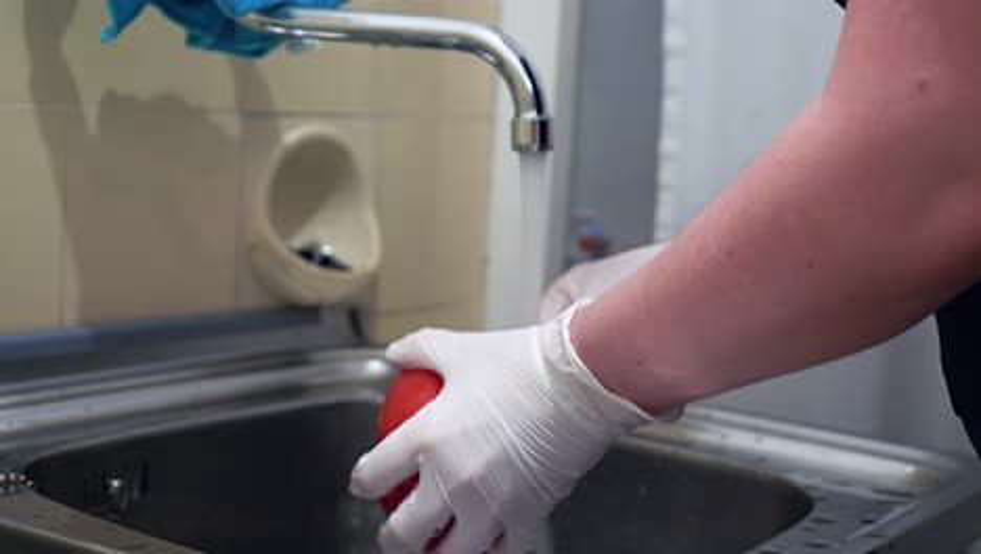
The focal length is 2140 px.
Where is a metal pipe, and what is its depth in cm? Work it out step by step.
Location: (428, 38)
Edges: (235, 17), (541, 93)
Apparent span = sqrt((541 - 235)**2 + (93 - 17)**2) = 315 px
Actual span ~ 18.5 cm
Distance from the camera = focal length * actual span / apparent span = 2140 * 18.5 / 315 = 125.7 cm
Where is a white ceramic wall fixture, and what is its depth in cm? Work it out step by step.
Location: (313, 217)
Edges: (309, 126), (319, 303)
Apparent span = sqrt((319 - 309)**2 + (303 - 126)**2) = 177 px
Actual span ~ 12.4 cm
Distance from the camera = focal length * actual span / apparent span = 2140 * 12.4 / 177 = 149.9 cm
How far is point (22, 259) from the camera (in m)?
1.306
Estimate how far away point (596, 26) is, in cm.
175.3
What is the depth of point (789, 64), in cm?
149.1
